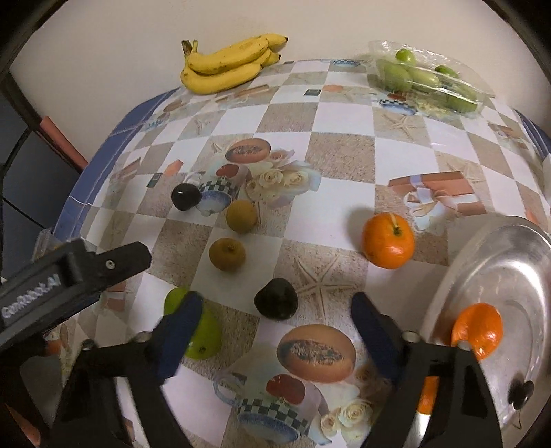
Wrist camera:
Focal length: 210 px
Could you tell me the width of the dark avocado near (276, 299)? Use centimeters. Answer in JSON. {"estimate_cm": 2.7}
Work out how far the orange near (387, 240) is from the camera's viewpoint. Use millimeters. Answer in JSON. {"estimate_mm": 113}
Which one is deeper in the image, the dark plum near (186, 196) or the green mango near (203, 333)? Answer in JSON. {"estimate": "dark plum"}
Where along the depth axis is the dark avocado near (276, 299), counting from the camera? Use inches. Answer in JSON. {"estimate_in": 4.9}
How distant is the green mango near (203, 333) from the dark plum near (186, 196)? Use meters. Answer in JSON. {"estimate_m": 0.125}
